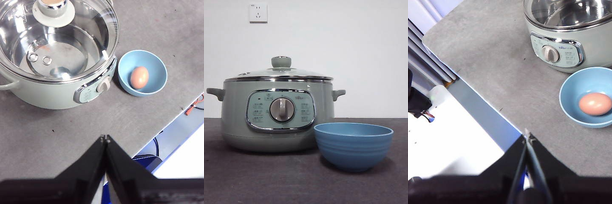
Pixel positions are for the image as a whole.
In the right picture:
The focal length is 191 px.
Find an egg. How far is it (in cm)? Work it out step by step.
Position in the image: (595, 103)
Edges: (595, 92), (595, 115)
Apparent size = 115 - 92 = 23 px
Physical size ≈ 4.2 cm
Depth = focal length × physical size / apparent size = 191 × 4.2 / 23 = 34.9 cm
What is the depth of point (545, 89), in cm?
44.7
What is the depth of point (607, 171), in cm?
32.2
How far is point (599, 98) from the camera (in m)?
0.349
